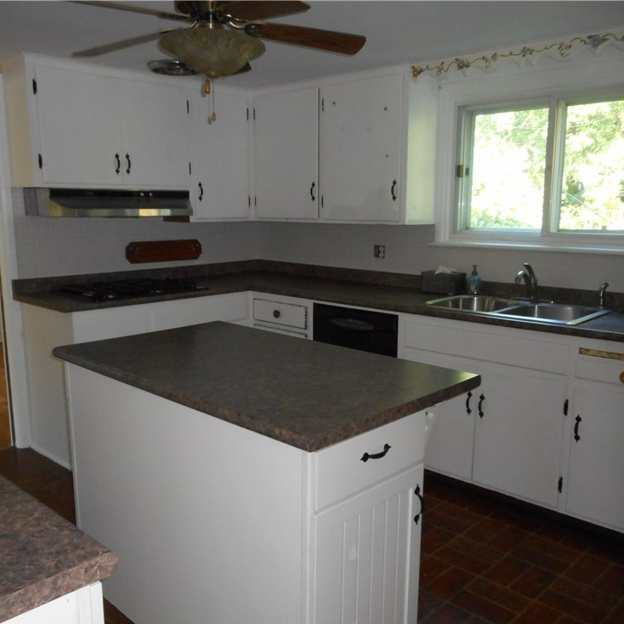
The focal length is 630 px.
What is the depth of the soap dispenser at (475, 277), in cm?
359.6
